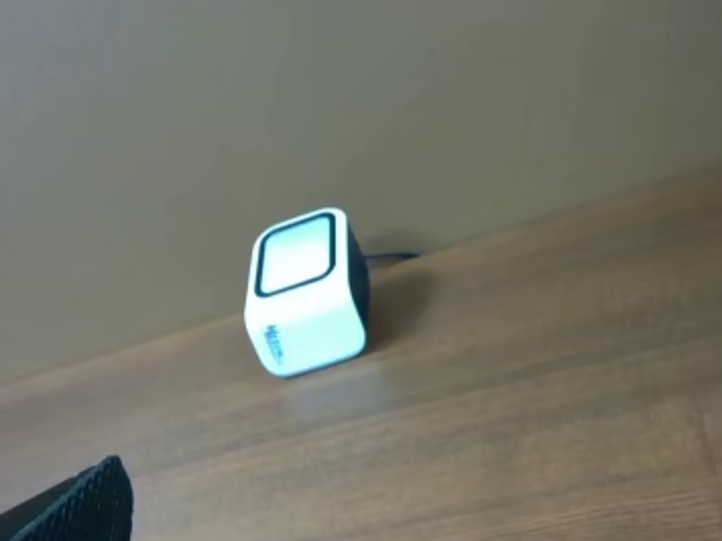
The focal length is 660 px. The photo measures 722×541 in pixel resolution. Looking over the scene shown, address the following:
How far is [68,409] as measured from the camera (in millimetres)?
661

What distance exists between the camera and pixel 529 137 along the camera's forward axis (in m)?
0.57

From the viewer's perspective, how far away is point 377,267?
65.2cm

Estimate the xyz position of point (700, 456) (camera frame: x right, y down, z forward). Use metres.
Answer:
(0.165, 0.091, 0.304)

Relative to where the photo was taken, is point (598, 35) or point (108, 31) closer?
point (598, 35)

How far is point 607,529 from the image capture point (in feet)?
0.96

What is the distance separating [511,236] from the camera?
596 mm

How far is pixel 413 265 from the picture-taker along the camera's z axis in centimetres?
62.8

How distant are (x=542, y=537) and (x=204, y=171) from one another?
0.45 metres

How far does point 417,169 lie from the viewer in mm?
598

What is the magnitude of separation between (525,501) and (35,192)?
0.55 m

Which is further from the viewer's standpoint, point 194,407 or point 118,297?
point 118,297

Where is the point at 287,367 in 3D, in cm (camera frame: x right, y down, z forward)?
(-5.5, 7.5, 53.1)

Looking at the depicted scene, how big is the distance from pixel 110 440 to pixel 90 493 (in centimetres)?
52.3

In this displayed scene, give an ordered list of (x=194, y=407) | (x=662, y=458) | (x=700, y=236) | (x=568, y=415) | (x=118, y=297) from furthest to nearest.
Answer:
(x=118, y=297) > (x=194, y=407) > (x=700, y=236) > (x=568, y=415) > (x=662, y=458)

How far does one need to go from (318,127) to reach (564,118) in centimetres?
21.7

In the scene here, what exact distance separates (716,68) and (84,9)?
1.746 ft

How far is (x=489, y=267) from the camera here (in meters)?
0.56

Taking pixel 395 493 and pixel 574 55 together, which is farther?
pixel 574 55

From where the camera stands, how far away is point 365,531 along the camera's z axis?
0.36m

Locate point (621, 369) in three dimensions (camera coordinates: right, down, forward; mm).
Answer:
(157, 60, 383)

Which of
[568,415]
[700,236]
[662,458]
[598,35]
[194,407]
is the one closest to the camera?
[662,458]

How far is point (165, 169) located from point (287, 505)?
0.35m
